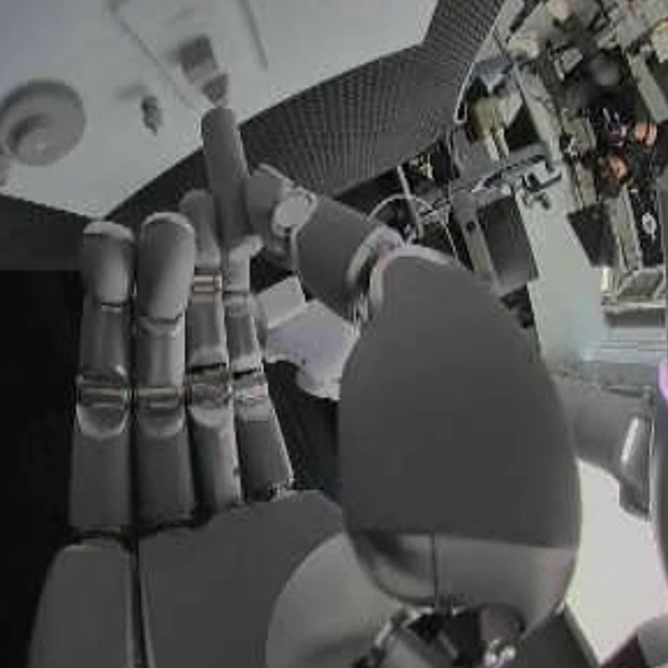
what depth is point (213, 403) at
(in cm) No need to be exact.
Looks like 9 cm.
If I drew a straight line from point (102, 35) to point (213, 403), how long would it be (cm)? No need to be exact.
Just about 17 cm.
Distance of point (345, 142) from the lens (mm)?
The camera is 420 mm from point (345, 142).
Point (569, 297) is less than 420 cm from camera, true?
Yes.
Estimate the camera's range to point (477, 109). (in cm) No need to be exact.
About 111 cm.
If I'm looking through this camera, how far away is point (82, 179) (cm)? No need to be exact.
20 cm from the camera.
